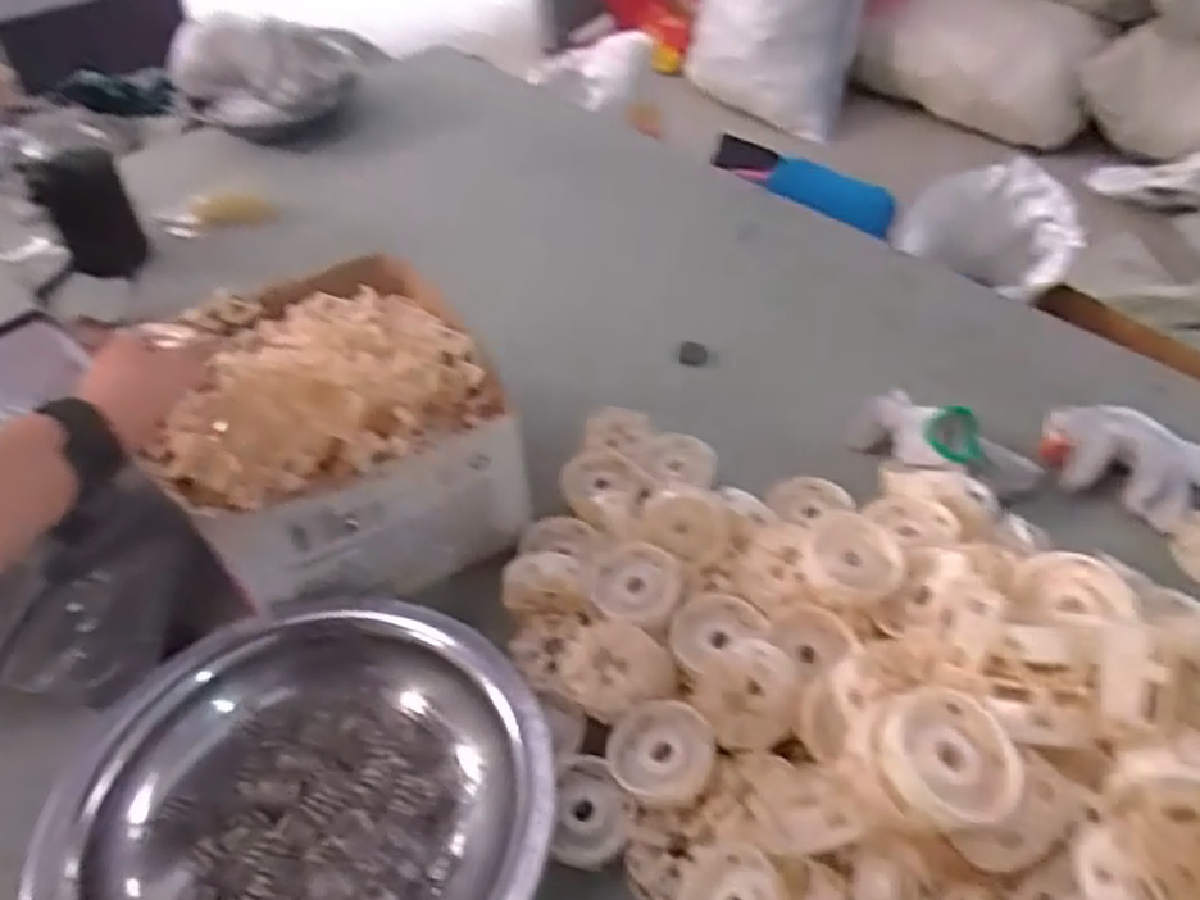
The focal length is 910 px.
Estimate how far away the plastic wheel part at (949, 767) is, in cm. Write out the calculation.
Edge pixels: (876, 758), (1022, 758)
Real span ≈ 7.6 cm
Apparent span = 1022 − 876 = 146 px
Distance = focal length × real span ÷ apparent span = 910 × 7.6 ÷ 146 = 47.4 cm
